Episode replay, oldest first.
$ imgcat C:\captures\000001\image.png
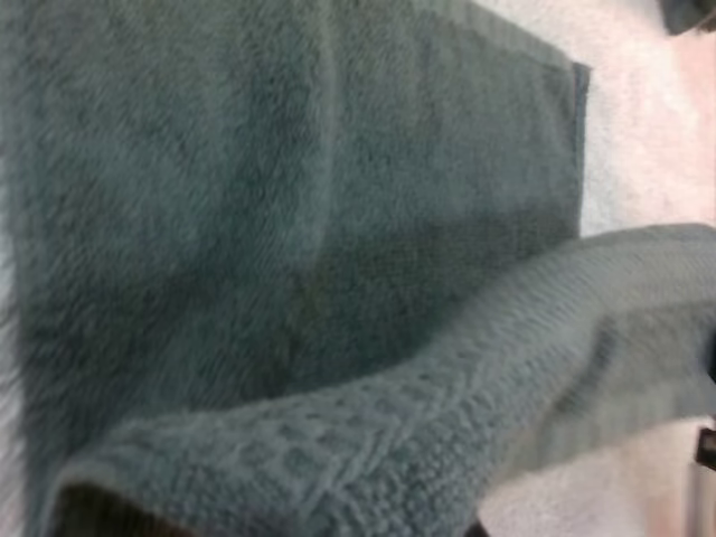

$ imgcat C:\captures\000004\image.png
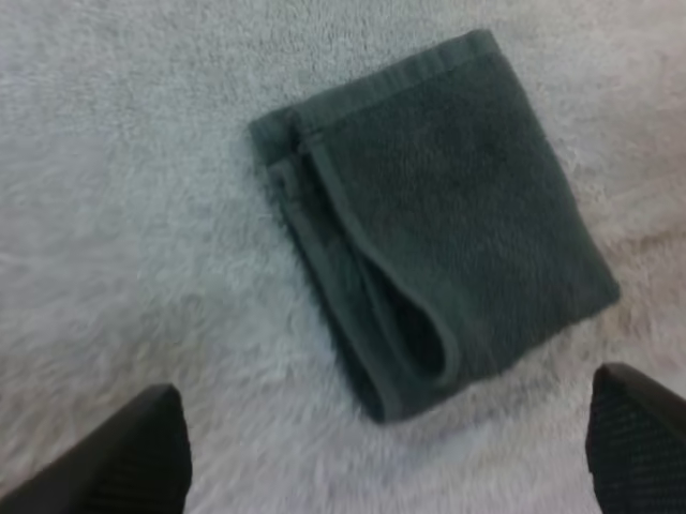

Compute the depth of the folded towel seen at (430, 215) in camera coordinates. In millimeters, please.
292 millimetres
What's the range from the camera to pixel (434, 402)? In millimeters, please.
281 millimetres
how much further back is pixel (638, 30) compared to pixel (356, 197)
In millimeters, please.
139 millimetres
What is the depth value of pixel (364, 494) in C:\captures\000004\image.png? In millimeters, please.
258 millimetres
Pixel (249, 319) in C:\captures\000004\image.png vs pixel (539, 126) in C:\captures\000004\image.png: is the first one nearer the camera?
yes
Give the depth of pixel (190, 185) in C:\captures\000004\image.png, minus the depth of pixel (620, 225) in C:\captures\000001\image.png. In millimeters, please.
-118 millimetres
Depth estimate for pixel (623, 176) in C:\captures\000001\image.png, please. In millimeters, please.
376 millimetres
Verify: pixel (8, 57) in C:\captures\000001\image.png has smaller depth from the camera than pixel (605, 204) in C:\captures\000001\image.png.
yes
